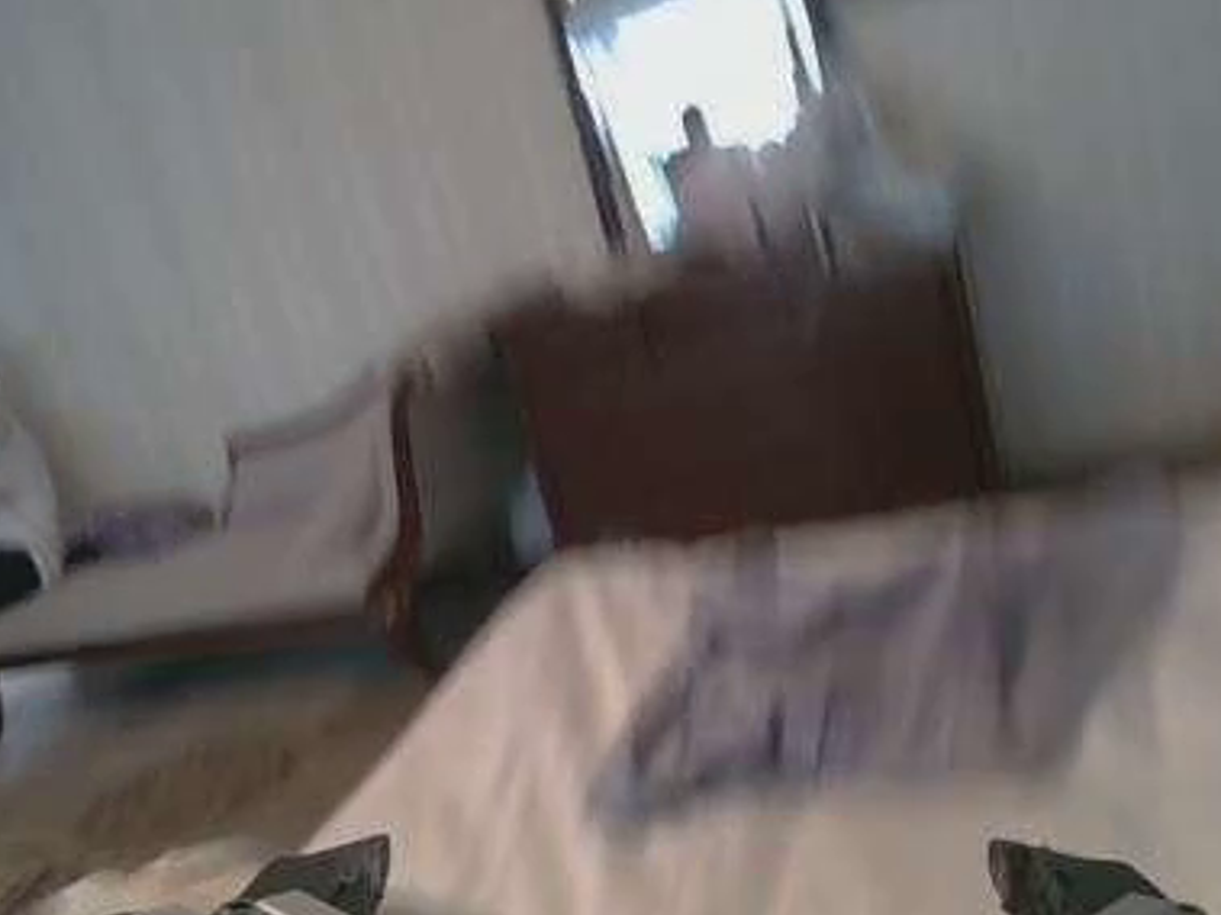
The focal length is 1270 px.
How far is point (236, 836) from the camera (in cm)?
273.2
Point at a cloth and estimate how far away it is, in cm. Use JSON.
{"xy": [955, 662], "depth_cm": 109.2}
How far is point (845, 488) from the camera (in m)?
3.096
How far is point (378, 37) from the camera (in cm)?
348.5
